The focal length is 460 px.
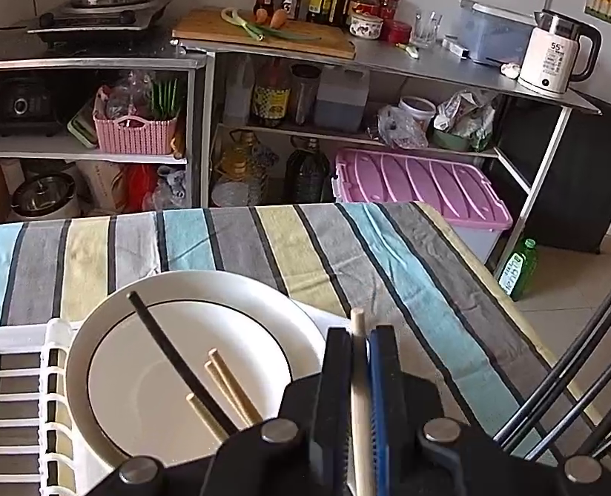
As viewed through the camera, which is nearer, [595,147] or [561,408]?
[561,408]

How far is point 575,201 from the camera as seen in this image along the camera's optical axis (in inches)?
64.66

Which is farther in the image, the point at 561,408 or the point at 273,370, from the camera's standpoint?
the point at 561,408

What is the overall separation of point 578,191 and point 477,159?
47.9 cm

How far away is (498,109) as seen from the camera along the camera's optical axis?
1.489 meters

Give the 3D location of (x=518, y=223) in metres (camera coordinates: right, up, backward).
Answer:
(0.695, 0.075, -1.379)

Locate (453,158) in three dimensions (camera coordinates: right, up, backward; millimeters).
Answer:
(526, 320, -1551)

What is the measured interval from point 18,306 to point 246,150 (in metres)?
1.176

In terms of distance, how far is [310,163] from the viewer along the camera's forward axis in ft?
4.995

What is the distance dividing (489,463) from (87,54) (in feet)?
3.650

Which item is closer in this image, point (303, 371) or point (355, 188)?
point (303, 371)

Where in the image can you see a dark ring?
(187,365)

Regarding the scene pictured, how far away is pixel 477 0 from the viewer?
1308 mm

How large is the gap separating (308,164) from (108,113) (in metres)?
0.706

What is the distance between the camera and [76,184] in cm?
130.4

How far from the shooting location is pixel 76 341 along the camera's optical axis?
239 millimetres

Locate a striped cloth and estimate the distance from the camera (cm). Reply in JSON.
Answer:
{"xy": [231, 253], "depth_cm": 43.7}

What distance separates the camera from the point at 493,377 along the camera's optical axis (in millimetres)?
355

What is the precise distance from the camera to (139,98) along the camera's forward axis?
1.048 m
